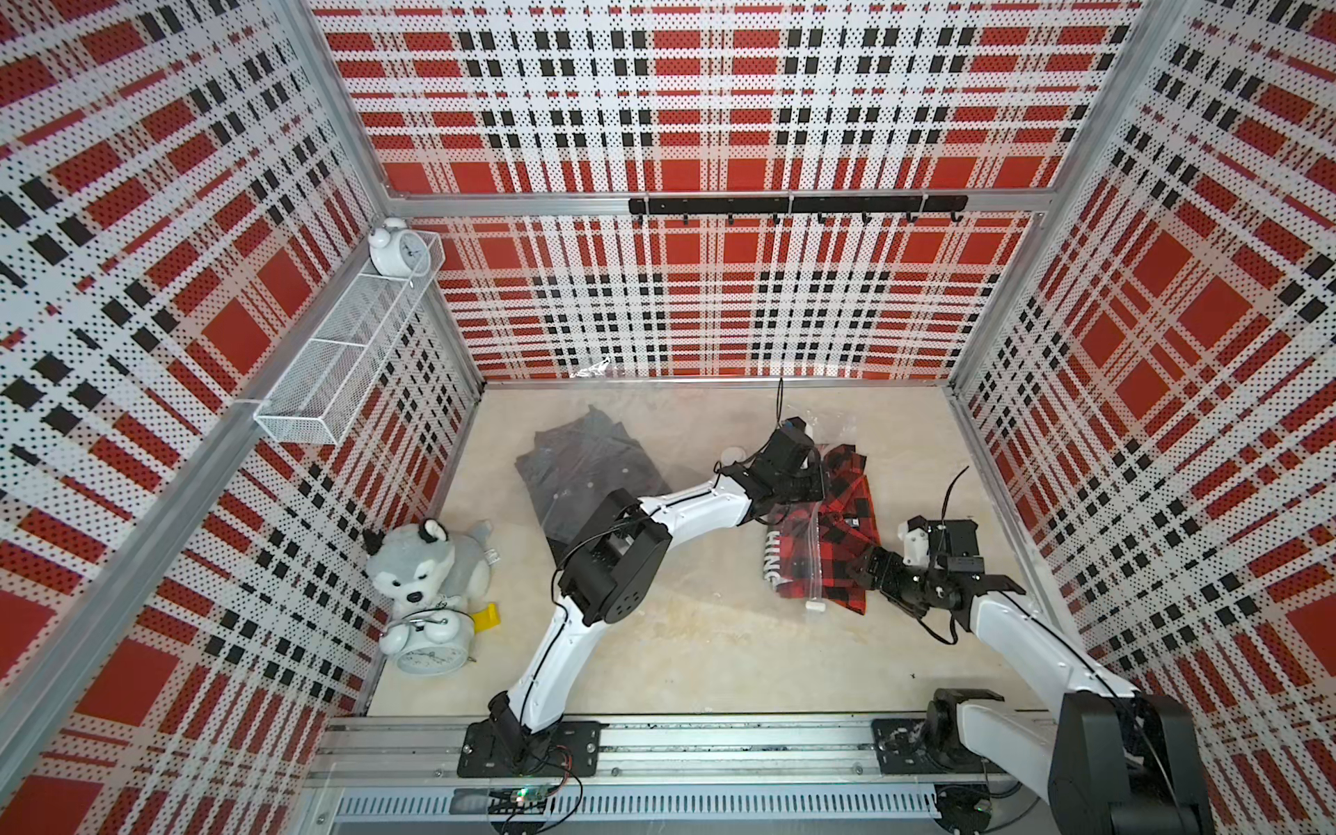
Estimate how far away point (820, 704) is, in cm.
80.6
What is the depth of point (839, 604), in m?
0.875
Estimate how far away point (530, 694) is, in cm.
62.4
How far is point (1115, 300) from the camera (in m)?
0.815
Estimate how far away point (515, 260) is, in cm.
102.8
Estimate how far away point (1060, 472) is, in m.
0.943
